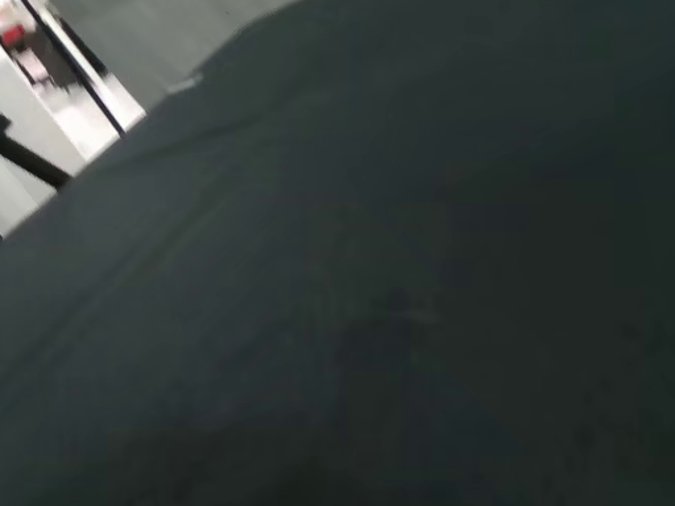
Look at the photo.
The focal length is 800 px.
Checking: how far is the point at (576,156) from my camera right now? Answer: ~329 mm.
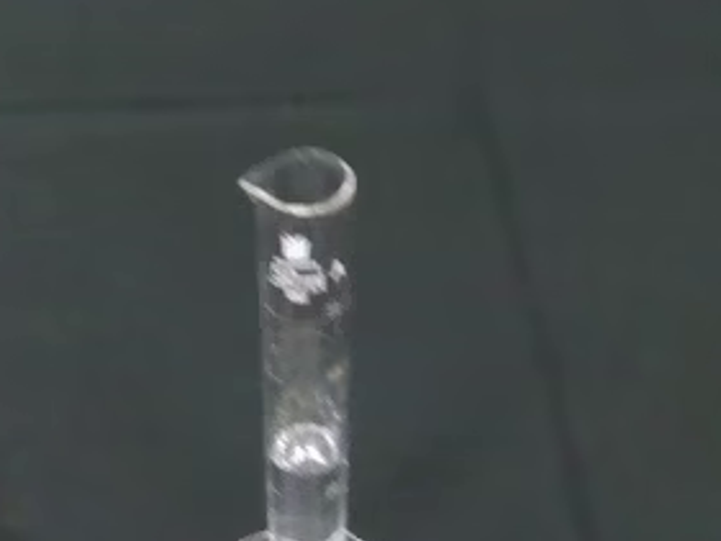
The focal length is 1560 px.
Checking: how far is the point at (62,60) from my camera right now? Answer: ~805 mm.
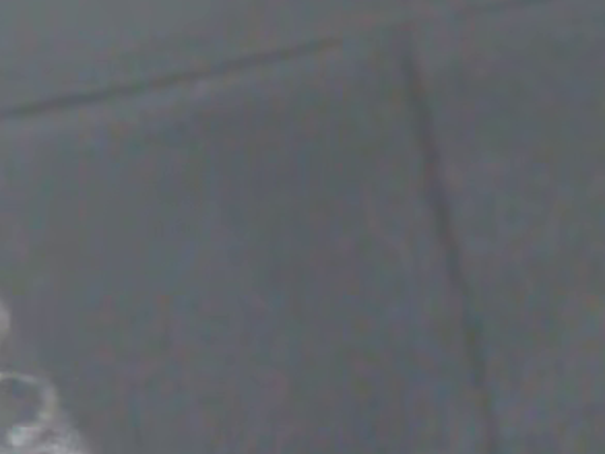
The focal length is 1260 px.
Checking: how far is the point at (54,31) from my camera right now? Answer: ~661 mm.
